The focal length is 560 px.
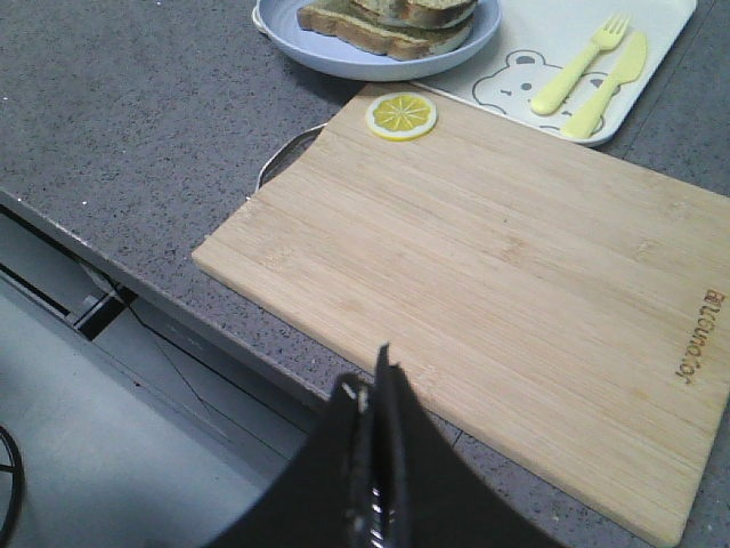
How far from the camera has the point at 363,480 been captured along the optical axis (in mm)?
80

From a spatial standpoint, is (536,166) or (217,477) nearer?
(536,166)

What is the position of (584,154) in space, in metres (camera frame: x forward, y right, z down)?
(0.424, 0.167, -0.079)

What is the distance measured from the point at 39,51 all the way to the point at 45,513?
3.095 ft

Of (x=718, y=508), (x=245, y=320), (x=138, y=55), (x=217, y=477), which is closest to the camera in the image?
(x=718, y=508)

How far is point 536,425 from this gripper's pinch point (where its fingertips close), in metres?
0.219

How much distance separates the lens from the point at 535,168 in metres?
0.420

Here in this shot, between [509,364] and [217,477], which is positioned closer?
[509,364]

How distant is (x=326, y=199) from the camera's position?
1.366 feet

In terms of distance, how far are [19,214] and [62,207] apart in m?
0.052

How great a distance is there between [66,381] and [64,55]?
0.938m

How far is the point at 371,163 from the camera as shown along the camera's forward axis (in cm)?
43.5

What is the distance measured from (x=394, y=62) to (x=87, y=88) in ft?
0.964

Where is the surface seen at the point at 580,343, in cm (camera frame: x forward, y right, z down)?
(33.4, 12.9, 4.9)

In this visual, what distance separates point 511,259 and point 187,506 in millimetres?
985

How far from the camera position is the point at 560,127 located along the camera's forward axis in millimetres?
462

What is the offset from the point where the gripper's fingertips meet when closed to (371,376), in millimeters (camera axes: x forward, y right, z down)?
(226, 3, 38)

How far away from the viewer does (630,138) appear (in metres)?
0.455

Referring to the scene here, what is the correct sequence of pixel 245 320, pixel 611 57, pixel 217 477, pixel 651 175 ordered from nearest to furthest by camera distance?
pixel 245 320 < pixel 651 175 < pixel 611 57 < pixel 217 477

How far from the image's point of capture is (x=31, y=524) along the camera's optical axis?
111.1 centimetres

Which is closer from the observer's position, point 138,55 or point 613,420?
point 613,420

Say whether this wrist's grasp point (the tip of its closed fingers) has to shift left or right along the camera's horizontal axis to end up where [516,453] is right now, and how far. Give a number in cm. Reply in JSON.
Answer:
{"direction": "right", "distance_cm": 8.0}

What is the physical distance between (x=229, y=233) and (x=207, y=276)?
0.035m

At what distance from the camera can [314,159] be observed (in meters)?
0.442

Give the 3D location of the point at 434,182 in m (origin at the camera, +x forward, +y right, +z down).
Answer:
(0.419, 0.054, -0.059)

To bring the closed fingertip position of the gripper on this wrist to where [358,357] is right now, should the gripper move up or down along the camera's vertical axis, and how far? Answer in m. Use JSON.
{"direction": "down", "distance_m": 0.027}

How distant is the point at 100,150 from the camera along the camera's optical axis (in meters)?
0.488
